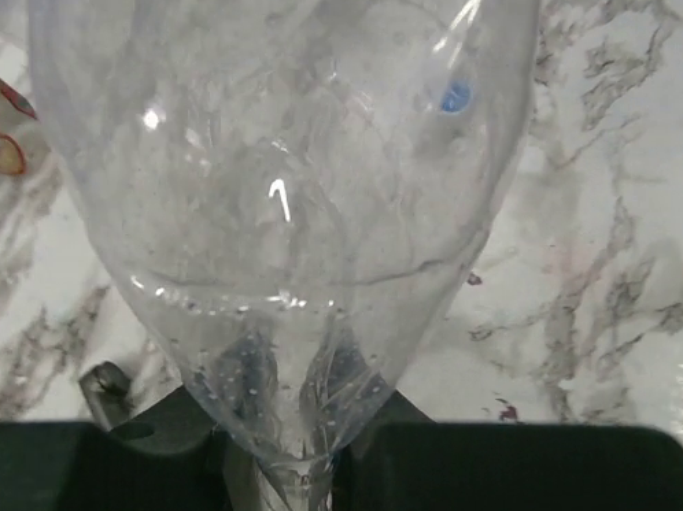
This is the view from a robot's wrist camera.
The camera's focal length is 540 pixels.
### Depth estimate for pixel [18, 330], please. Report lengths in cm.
Around 39.3 cm.

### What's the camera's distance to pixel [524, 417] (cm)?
28.7 cm from the camera.

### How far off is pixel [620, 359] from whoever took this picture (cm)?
Looks like 28.6 cm.

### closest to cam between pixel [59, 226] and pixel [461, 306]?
Pixel [461, 306] is the nearer one.

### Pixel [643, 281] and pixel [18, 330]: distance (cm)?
About 42.2 cm apart.

